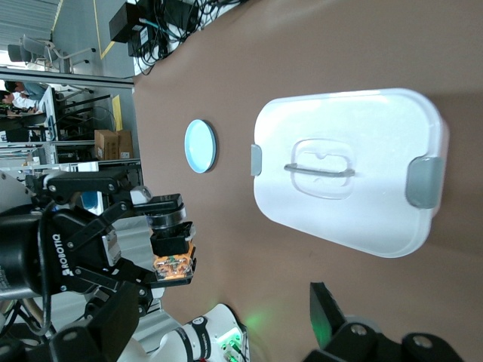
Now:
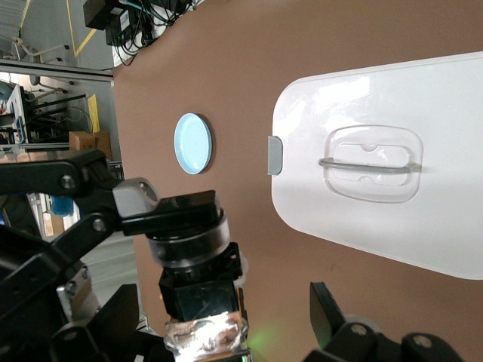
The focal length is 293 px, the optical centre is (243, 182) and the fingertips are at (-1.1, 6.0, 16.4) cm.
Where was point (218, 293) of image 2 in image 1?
[177, 243]
